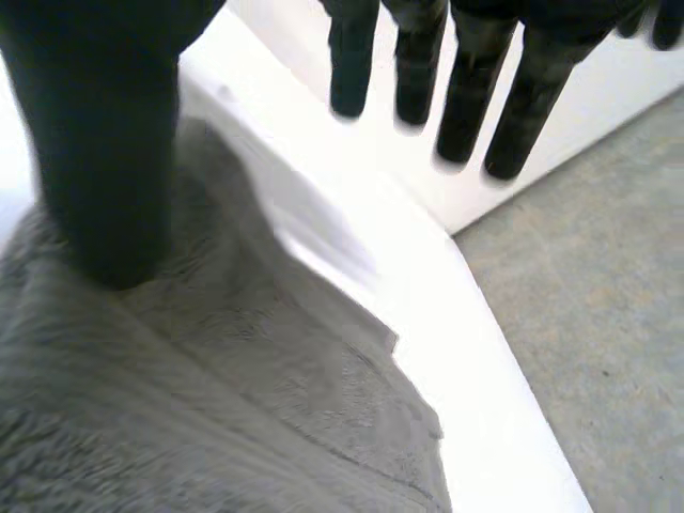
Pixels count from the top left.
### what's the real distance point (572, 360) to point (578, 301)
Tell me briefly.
Straight line: 9.3 centimetres.

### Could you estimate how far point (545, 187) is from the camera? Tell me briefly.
Somewhere near 77.6 centimetres.

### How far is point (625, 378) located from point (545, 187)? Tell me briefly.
approx 36.5 centimetres

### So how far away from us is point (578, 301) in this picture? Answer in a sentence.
That's 64.1 centimetres.

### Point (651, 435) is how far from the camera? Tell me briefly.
50.9 centimetres.

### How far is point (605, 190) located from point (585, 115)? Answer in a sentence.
It comes to 13.1 centimetres.

